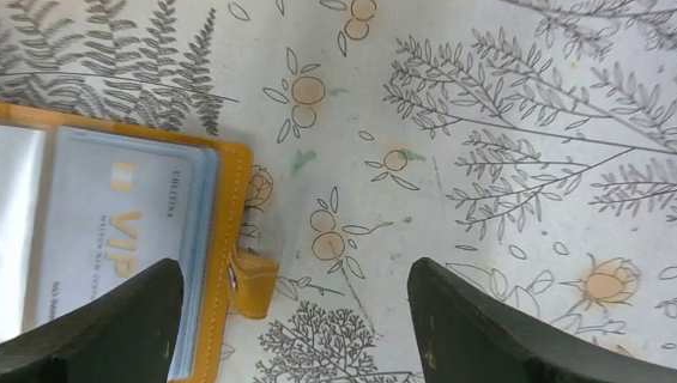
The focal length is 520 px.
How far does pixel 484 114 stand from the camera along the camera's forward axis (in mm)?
199

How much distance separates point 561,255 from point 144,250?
0.159m

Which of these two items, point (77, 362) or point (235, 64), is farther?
point (235, 64)

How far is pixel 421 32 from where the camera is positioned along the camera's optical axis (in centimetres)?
19.9

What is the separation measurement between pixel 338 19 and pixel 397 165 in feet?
0.197

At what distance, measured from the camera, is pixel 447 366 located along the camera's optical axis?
114mm

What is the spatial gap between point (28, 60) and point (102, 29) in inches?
1.40

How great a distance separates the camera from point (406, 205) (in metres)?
0.202

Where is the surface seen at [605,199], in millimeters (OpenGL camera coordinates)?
(98, -3, -198)

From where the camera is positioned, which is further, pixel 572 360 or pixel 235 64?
pixel 235 64

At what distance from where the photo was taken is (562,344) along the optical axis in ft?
0.286

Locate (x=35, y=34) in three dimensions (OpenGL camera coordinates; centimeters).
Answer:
(-12.6, 6.6, -20.7)

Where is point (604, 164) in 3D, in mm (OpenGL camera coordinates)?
(97, 10, -197)

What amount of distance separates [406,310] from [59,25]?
0.600 feet

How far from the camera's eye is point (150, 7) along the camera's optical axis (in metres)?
0.204

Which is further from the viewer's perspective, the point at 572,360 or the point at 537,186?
the point at 537,186

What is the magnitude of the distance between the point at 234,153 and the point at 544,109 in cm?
11.7

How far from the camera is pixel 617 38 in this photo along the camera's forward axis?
195 millimetres

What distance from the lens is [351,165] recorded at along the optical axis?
202 mm

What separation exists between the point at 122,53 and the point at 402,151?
0.119 meters

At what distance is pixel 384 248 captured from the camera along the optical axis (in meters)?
0.203
